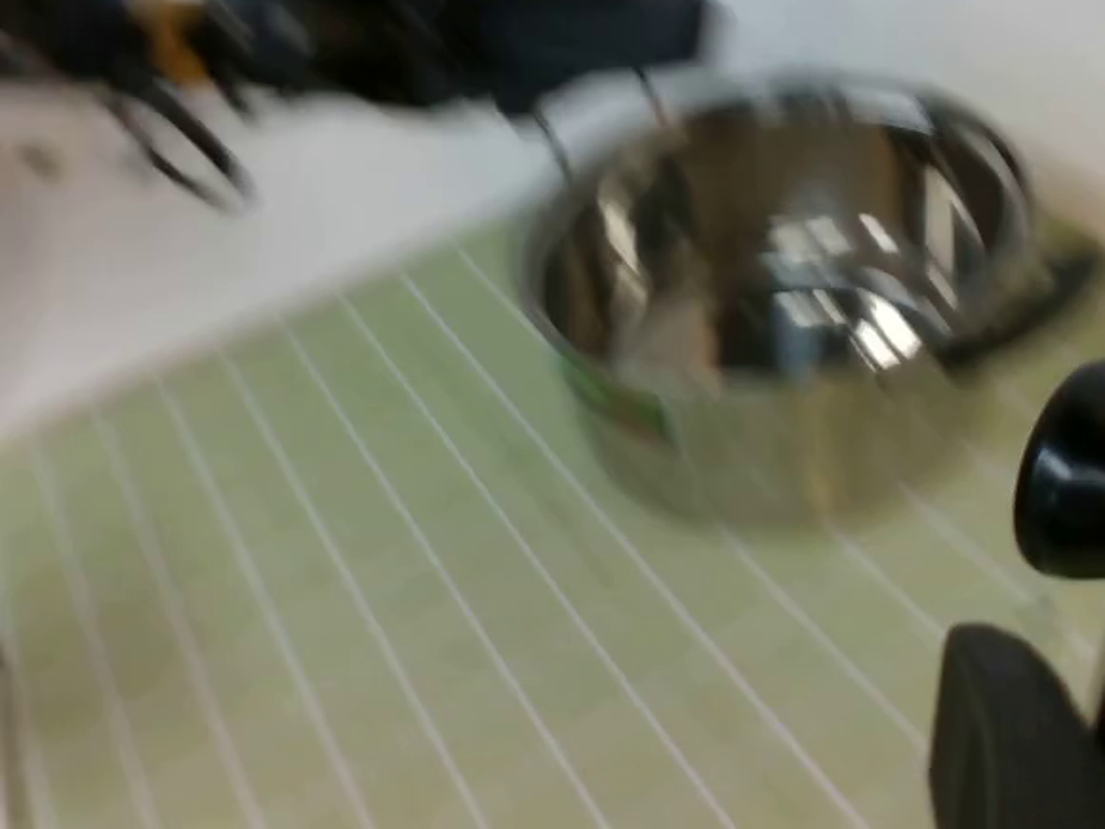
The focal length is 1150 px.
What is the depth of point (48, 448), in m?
0.681
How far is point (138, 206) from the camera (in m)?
0.668
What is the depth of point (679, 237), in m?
0.614
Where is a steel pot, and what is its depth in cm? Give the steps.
Pixel: (764, 286)
Opposite edges: (719, 102), (908, 481)
Span in pixels = sqrt((908 - 719)^2 + (481 - 102)^2) = 424 px
Physical span: about 21.2 cm
Depth = focal length * physical span / span in pixels = 1150 * 21.2 / 424 = 57.5 cm
